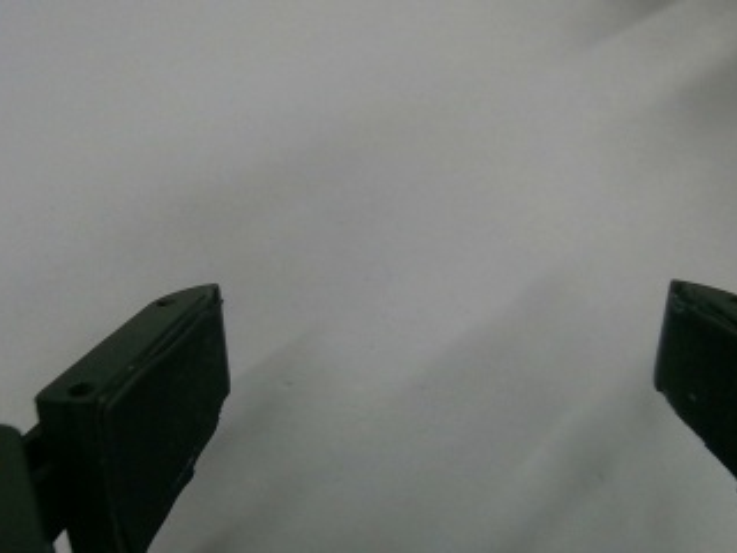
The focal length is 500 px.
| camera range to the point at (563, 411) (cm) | 11.2 |
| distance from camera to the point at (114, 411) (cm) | 6.2 |
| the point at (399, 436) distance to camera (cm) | 11.0 |
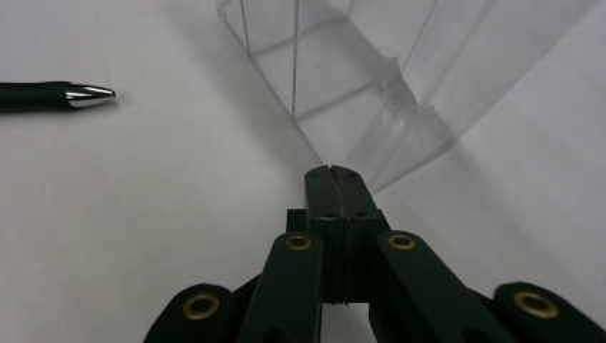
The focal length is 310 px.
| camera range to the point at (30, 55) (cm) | 14.3 |
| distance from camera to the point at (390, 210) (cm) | 11.9 |
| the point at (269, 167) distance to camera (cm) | 12.4 |
